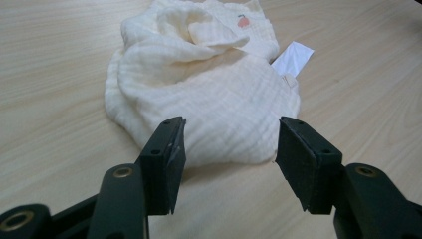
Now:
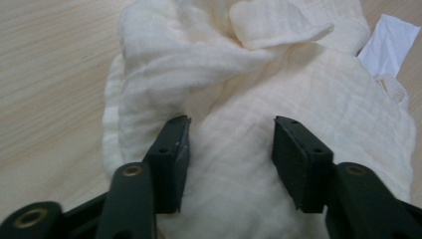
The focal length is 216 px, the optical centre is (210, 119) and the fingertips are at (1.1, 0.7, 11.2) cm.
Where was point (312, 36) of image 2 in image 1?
[235, 41]
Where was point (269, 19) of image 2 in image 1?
[211, 32]
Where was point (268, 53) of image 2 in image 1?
[211, 49]
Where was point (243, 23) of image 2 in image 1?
[196, 33]
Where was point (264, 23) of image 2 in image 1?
[208, 33]
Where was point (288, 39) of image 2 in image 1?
[221, 42]
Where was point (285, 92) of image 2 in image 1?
[222, 73]
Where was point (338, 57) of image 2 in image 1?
[255, 58]
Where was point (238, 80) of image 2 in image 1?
[195, 67]
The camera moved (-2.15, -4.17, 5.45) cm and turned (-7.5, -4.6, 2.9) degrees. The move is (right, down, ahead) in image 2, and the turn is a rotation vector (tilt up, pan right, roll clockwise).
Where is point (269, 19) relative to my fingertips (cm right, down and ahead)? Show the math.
Match in image 1: (211, 32)
Lens distortion: small
Without the rotation = (211, 32) rotated by (7.5, 4.6, -2.9) degrees = (224, -4)
Parallax in x = 224 - 269 = -45 px
Pixels from centre = 224 - 210 = 14 px
Depth = (focal length × move right - pixels from centre × move ahead) / parallax = (216 × (-2.15) - 14 × 5.45) / (-45) = (-464.4 - 76.3) / (-45) = -540.7 / (-45) = 12.0 cm
Right of the camera = (x - centre x) × depth / focal length = (269 - 210) × 12.0 / 216 = 3.3 cm
Down from the camera = (y - centre y) × depth / focal length = (19 - 119) × 12.0 / 216 = -5.6 cm
Offset = (right, down, depth) - fingertips = (3.3, -5.6, 12.0) - (1.1, 0.7, 11.2) = (2.2, -6.3, 0.8) cm
If I closed now, would that point be between the fingertips? no
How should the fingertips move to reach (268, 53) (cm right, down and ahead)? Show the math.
Match in image 1: (211, 49)
Lens distortion: small
Without the rotation = (211, 49) rotated by (7.5, 4.6, -2.9) degrees = (224, 15)
Parallax in x = 224 - 268 = -44 px
Pixels from centre = 224 - 210 = 14 px
Depth = (focal length × move right - pixels from centre × move ahead) / parallax = (216 × (-2.15) - 14 × 5.45) / (-44) = (-464.4 - 76.3) / (-44) = -540.7 / (-44) = 12.3 cm
Right of the camera = (x - centre x) × depth / focal length = (268 - 210) × 12.3 / 216 = 3.3 cm
Down from the camera = (y - centre y) × depth / focal length = (53 - 119) × 12.3 / 216 = -3.8 cm
Offset = (right, down, depth) - fingertips = (3.3, -3.8, 12.3) - (1.1, 0.7, 11.2) = (2.2, -4.5, 1.1) cm
If I closed now, would that point be between the fingertips? no
